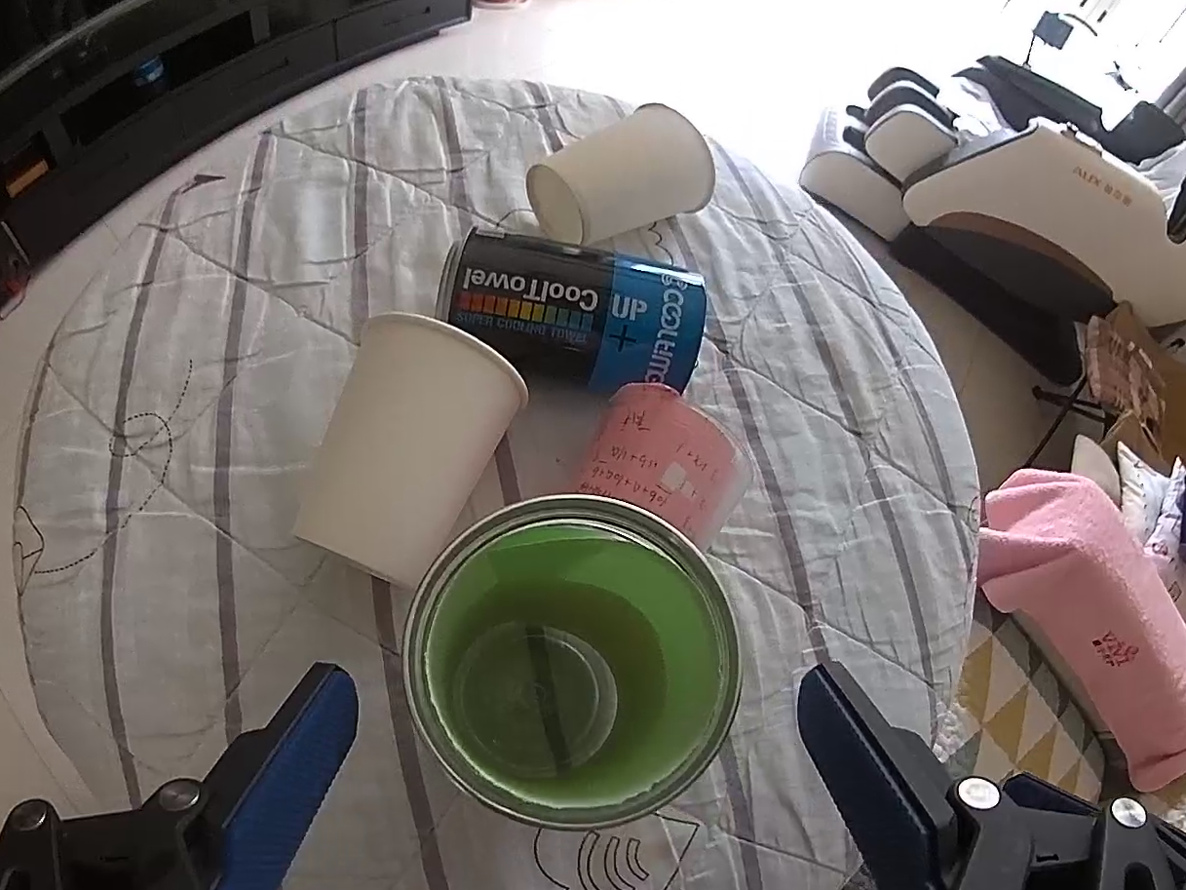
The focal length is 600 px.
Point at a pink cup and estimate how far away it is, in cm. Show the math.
Location: (666, 456)
Endpoints: (599, 428), (738, 493)
Size in the image = sqrt((738 - 599)**2 + (493 - 428)**2) = 153 px
Physical size ~ 5.9 cm
Depth = focal length * physical size / size in the image = 600 * 5.9 / 153 = 23.1 cm
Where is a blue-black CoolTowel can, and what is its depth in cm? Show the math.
Location: (576, 311)
Endpoints: (440, 287), (700, 344)
Size in the image = sqrt((700 - 440)**2 + (344 - 287)**2) = 266 px
Physical size ~ 11.0 cm
Depth = focal length * physical size / size in the image = 600 * 11.0 / 266 = 24.8 cm
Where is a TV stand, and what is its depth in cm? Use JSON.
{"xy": [196, 65], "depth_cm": 98.3}
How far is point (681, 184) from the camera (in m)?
0.292
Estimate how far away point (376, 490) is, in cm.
19.7
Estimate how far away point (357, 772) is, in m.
0.205
